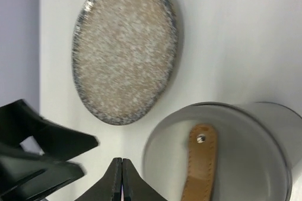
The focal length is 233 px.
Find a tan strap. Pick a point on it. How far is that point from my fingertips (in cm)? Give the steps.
Where the fingertips would meet: at (121, 162), depth ≈ 14.9 cm
Tan strap: at (199, 162), depth ≈ 16.6 cm
Ahead = object depth - fingertip depth = 16.6 - 14.9 = 1.7 cm
Right of the fingertips ≈ 5.5 cm
Down from the fingertips ≈ 0.2 cm
Straight-line distance = sqrt(ahead^2 + right^2 + down^2) = sqrt(1.7^2 + 5.5^2 + 0.2^2) = 5.8 cm
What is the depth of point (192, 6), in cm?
33.4
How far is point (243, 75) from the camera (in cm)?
29.7
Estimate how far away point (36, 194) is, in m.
0.230
